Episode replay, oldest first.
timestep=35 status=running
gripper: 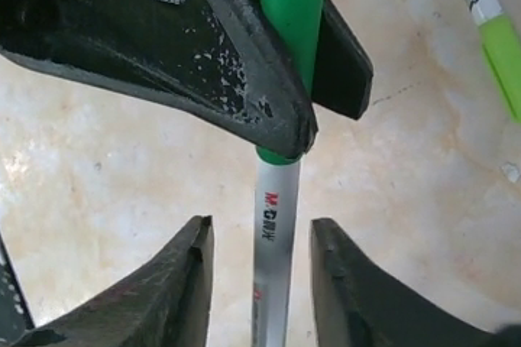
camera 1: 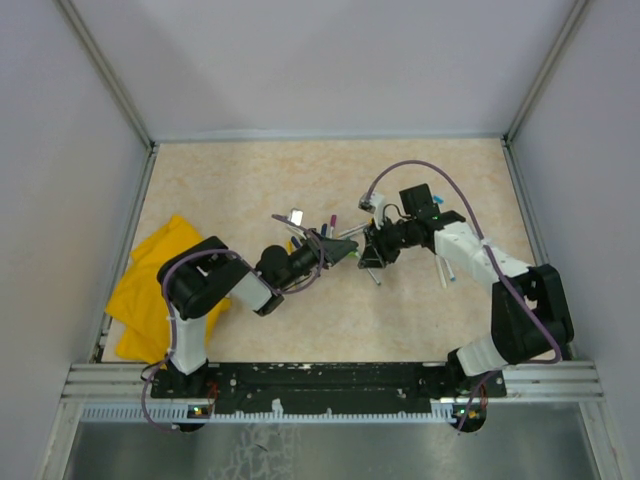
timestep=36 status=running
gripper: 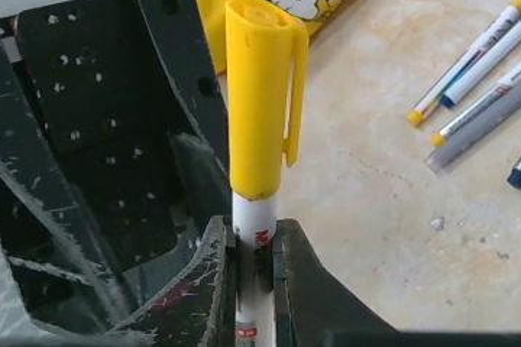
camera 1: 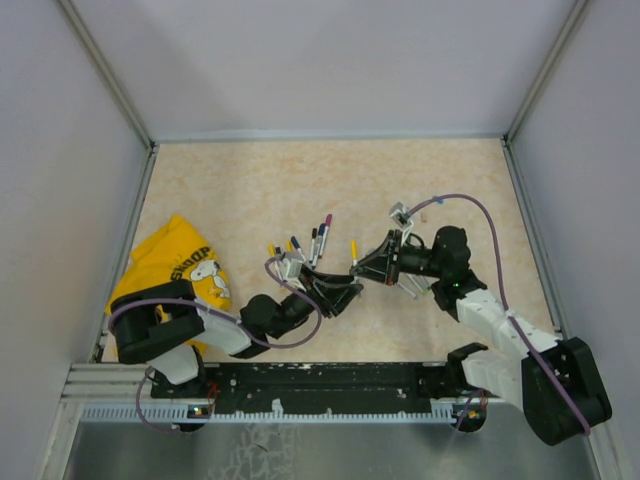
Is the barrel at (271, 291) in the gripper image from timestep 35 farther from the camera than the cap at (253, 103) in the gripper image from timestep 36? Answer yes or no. Yes
